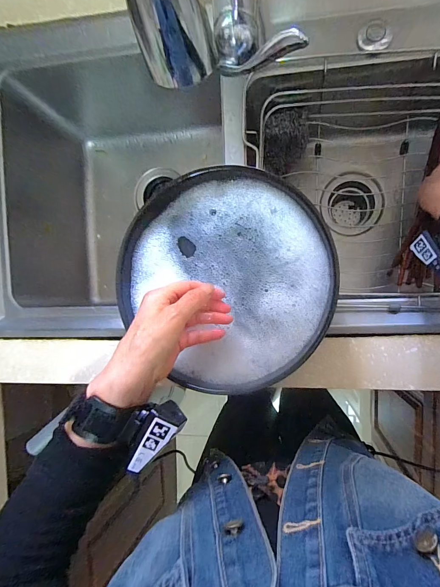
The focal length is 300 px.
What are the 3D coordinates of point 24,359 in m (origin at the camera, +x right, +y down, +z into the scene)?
(-0.308, 0.114, 0.531)

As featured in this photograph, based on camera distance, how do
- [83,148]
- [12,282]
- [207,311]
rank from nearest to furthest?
[207,311] → [12,282] → [83,148]

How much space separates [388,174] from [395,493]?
0.528 meters

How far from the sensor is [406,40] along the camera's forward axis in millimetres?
414

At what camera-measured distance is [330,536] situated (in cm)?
18.5

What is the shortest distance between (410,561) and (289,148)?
21.43 inches

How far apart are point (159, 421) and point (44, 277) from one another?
47.4 cm

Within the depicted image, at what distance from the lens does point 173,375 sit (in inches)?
15.34

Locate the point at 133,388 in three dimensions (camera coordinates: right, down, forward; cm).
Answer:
(-7.4, 8.9, 27.8)

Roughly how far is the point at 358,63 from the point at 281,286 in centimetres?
33.6

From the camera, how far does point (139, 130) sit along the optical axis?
2.488 feet

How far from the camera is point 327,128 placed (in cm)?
52.5

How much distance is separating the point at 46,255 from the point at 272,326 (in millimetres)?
487

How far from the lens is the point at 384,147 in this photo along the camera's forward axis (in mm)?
528

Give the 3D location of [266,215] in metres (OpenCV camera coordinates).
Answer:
(0.062, -0.092, 0.387)

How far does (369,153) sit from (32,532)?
26.84 inches

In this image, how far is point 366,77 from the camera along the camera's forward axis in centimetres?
46.6

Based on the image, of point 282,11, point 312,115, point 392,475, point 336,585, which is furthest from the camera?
point 312,115

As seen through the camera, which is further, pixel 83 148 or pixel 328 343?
pixel 83 148

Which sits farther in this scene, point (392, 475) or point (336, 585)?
point (392, 475)

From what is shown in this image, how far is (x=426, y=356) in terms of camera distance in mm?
366

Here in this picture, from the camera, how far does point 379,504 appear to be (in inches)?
8.29

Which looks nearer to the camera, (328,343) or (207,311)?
(207,311)
